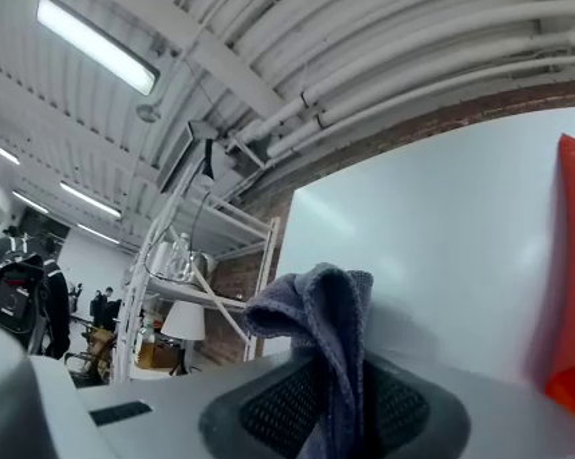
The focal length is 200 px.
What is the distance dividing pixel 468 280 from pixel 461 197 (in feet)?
0.18

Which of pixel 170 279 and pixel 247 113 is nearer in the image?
pixel 170 279

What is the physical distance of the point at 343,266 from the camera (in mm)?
145

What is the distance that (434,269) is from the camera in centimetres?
9.5

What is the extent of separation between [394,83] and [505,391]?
1212 millimetres

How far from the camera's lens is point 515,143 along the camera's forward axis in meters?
0.08

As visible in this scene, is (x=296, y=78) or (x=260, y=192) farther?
(x=260, y=192)

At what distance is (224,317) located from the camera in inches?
58.63

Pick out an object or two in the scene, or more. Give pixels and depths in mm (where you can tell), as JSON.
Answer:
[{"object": "cloth", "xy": [330, 411]}, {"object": "fridge door", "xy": [449, 234], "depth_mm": 96}]

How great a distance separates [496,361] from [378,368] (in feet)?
0.21

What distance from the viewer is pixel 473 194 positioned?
0.09m

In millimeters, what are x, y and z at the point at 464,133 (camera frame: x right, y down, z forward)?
(130, -80, 112)

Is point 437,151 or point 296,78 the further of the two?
point 296,78

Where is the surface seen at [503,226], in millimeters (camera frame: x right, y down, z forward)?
(118, -5, 73)

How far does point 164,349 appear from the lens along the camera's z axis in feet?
2.97

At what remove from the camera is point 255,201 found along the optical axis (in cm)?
193.3

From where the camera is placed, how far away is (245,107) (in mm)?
1624

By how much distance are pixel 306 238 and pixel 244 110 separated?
182.6 cm
